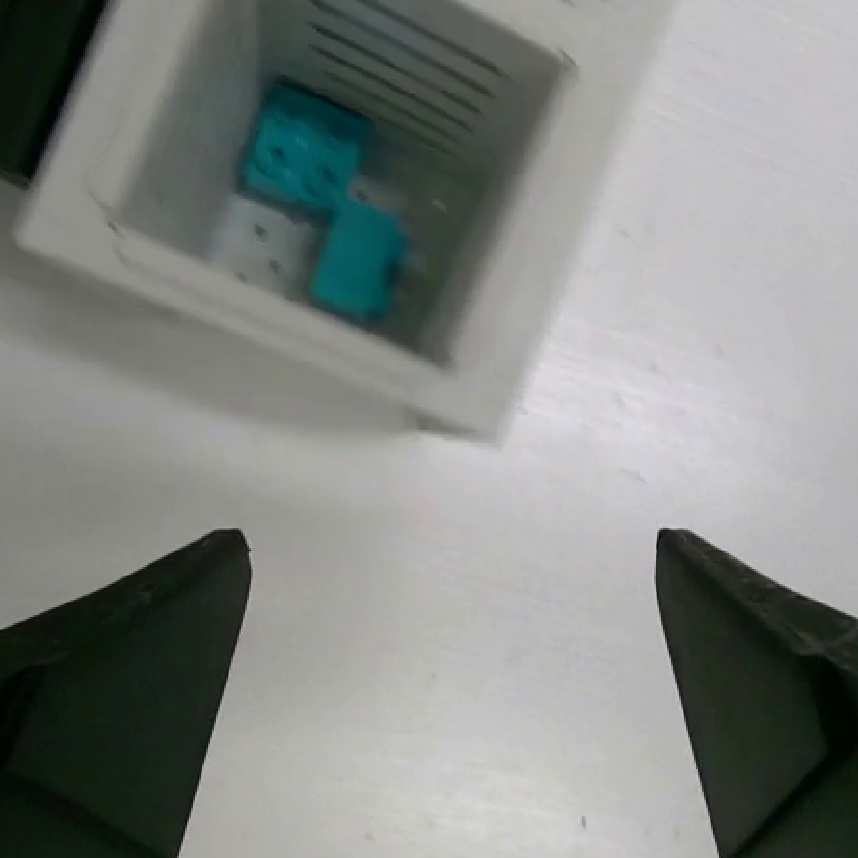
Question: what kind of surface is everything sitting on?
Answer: A smooth whitish surface

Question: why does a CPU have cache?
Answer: It keeps frequently used data close to the cores so they spend less time waiting on slower main memory.

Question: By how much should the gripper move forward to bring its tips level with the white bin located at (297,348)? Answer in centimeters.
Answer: Approx. 3.8 centimetres

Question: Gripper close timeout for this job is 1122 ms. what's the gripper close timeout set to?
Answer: 1122 ms

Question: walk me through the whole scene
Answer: A white slotted bin sits at the upper left of a pale surface, with two teal blocky pieces inside it. Two dark gripper fingers come in from the lower left and lower right, and the area between them is clear. A dark object is partly cut off at the top left edge.

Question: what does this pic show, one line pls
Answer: A wrist-camera view of two dark gripper fingers near a white container holding a couple of teal blocks.

